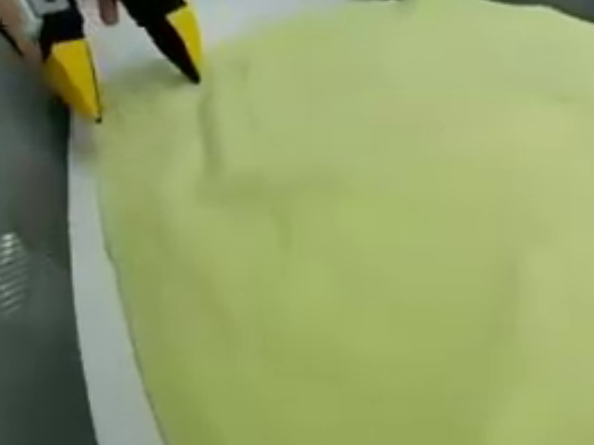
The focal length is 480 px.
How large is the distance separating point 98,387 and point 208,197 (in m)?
0.095

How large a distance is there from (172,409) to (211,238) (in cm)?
7.3

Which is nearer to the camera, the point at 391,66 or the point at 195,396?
the point at 195,396

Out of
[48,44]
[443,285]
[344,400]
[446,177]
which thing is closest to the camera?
[344,400]

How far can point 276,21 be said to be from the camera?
0.354m

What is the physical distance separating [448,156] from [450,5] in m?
0.199

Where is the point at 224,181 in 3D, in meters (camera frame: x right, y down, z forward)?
(-0.033, -0.019, 0.215)

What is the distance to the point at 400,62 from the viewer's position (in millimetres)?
277

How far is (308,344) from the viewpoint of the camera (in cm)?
15.0

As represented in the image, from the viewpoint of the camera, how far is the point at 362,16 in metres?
0.337

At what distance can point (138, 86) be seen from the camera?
30.8 centimetres

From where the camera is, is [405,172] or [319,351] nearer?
[319,351]

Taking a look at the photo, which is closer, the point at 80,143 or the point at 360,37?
the point at 80,143

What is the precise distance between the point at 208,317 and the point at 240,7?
0.326 metres

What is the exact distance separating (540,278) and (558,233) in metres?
0.026

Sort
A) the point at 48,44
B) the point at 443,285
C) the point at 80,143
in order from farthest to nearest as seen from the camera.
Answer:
the point at 80,143 → the point at 48,44 → the point at 443,285

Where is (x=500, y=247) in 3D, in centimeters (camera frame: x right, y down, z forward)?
(7.5, 0.8, 16.5)

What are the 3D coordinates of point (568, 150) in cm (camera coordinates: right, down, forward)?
(12.7, -3.7, 20.0)

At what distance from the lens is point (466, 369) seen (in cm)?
13.4

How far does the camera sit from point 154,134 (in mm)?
257

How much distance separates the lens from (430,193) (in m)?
0.190

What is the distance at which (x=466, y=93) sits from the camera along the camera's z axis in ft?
0.797

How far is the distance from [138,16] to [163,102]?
62mm
